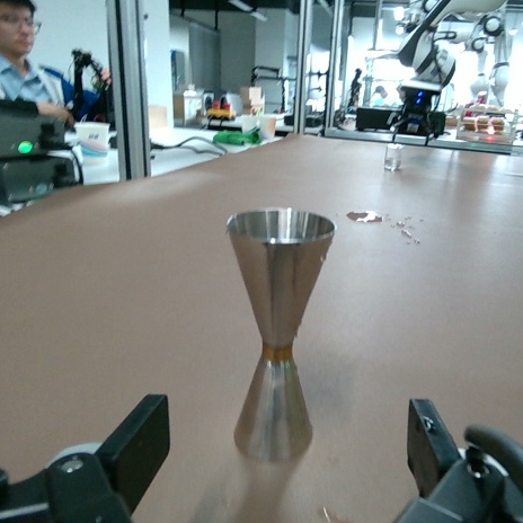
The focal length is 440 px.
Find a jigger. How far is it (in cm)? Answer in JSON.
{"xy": [281, 246], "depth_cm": 17.1}
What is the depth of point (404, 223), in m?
0.650
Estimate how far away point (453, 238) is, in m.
0.604
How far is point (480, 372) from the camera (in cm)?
30.2
